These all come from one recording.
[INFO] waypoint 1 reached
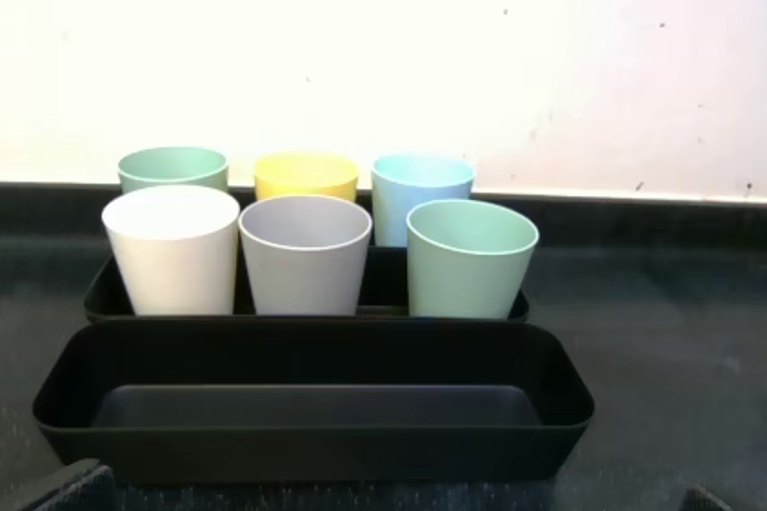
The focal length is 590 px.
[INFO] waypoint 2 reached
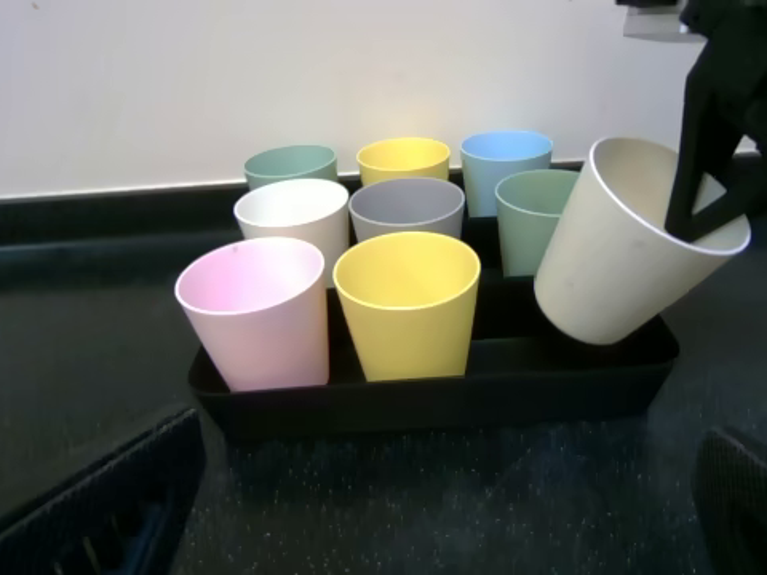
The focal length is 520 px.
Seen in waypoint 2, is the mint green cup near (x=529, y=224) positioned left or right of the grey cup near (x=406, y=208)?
Right.

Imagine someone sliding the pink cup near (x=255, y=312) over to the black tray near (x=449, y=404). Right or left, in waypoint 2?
Right.

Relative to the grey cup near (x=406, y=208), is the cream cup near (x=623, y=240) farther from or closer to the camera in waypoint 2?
Closer.

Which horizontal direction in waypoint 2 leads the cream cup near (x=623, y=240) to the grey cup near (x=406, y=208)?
Left.

